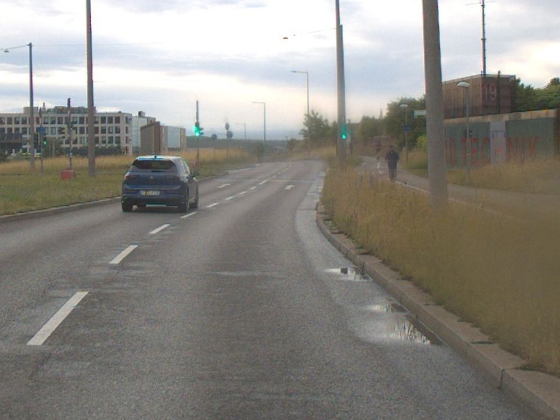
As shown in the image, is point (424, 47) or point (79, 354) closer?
point (79, 354)

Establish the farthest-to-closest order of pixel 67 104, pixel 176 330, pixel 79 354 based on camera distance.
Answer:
pixel 67 104 > pixel 176 330 > pixel 79 354

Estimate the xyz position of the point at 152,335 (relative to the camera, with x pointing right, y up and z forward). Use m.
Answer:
(-1.01, -0.95, 8.61)

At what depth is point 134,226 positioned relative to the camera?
20.5 m

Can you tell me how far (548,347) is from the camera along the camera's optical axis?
7.19 metres

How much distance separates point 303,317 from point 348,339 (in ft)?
3.63

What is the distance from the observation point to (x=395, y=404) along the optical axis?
6.55m

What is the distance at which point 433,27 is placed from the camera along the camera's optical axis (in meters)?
22.9

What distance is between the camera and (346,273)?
512 inches

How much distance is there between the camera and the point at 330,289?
37.9 ft

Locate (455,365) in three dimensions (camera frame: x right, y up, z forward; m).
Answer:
(1.22, -1.03, 7.69)

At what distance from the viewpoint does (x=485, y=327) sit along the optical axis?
27.6ft

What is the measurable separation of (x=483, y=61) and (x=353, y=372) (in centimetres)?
6231

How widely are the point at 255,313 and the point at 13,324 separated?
219 cm

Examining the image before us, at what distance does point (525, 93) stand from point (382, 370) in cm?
5771

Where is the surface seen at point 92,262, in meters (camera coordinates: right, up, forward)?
(-2.38, -0.64, 13.65)

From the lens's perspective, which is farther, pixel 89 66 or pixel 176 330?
pixel 89 66

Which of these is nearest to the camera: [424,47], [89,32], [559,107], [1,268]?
[1,268]

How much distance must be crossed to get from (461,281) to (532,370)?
281cm

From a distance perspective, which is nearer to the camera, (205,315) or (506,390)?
(506,390)

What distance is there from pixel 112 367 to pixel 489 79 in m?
56.3

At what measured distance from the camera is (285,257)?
14748 mm

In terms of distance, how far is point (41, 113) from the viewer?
3007 inches
